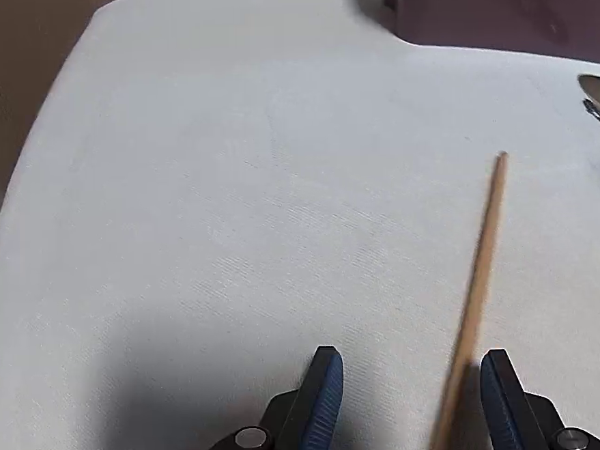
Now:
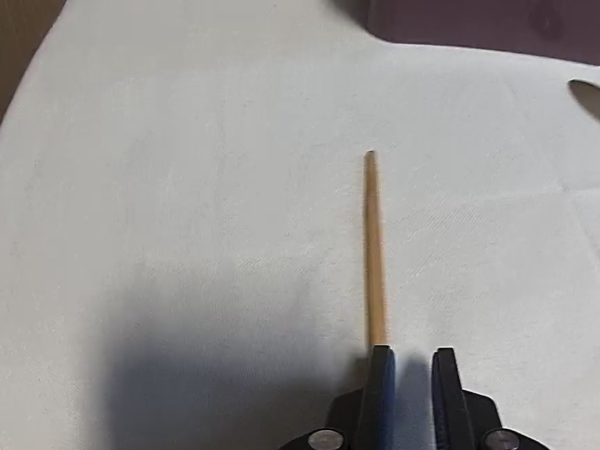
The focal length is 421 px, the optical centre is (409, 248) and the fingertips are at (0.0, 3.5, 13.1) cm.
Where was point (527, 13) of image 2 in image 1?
[540, 17]
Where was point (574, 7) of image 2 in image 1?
[582, 10]
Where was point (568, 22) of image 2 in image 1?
[578, 23]
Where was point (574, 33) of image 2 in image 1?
[583, 36]
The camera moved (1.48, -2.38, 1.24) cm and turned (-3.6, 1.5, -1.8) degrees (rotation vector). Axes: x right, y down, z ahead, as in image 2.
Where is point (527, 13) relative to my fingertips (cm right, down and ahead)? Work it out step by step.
In image 1: (540, 17)
Lens distortion: too large to triangulate
Estimated depth ≈ 22.0 cm
Right of the camera ≈ 7.2 cm
Down from the camera ≈ -14.3 cm
From the fingertips = (right, down, depth) − fingertips = (7.2, -14.3, 22.0) − (0.0, 3.5, 13.1) = (7.2, -17.8, 8.9) cm
If I closed now, would that point be between the fingertips? no
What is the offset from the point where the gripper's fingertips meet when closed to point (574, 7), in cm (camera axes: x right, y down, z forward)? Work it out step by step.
In image 1: (582, 10)
Lens distortion: too large to triangulate
Estimated depth ≈ 21.7 cm
Right of the camera ≈ 10.3 cm
Down from the camera ≈ -15.1 cm
From the fingertips = (right, down, depth) − fingertips = (10.3, -15.1, 21.7) − (0.0, 3.5, 13.1) = (10.3, -18.6, 8.6) cm
If I closed now, would that point be between the fingertips? no
